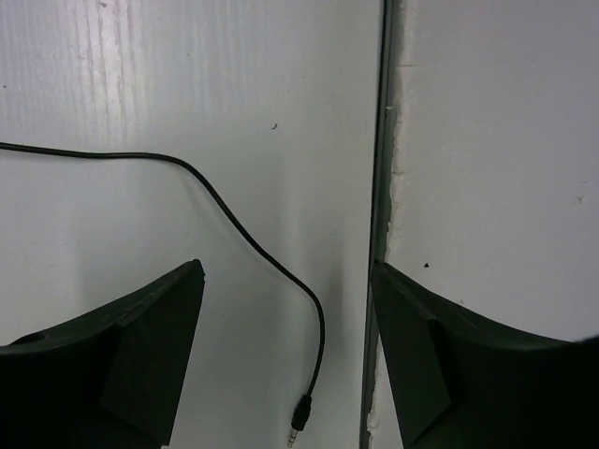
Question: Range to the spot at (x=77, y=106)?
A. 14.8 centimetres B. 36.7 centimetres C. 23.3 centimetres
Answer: A

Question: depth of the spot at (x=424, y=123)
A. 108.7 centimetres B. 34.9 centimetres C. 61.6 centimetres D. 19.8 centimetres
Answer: D

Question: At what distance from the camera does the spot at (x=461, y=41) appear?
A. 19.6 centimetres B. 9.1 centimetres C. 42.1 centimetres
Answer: A

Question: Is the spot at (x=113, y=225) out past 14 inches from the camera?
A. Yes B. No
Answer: B

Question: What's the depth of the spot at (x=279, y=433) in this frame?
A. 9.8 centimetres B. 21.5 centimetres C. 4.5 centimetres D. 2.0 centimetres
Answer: B

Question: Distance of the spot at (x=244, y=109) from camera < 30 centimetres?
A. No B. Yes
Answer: B

